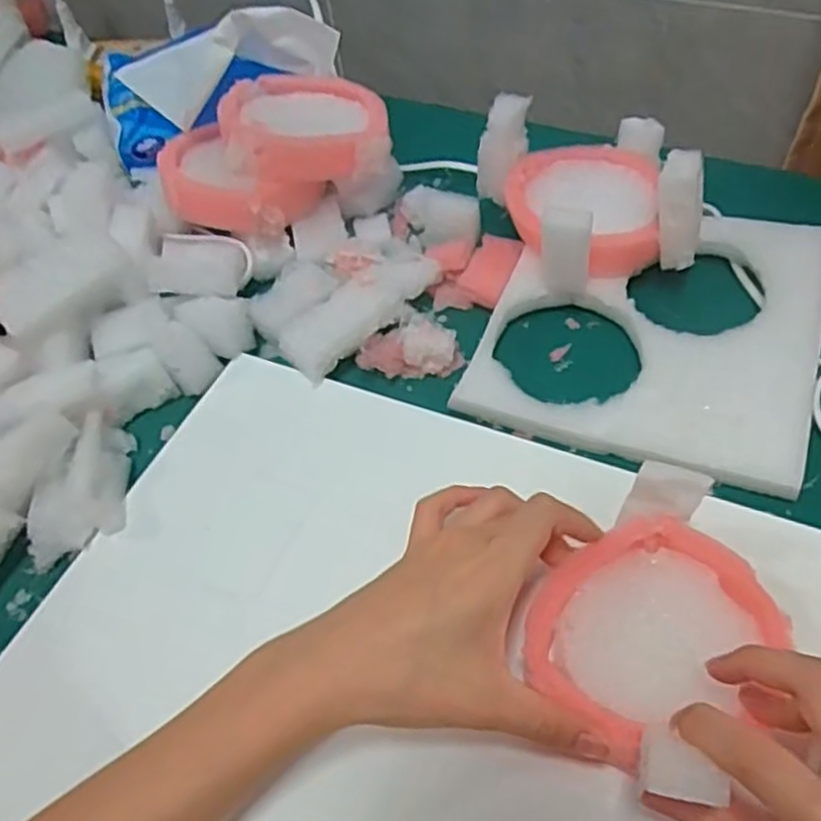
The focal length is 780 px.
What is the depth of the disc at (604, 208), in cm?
46.6
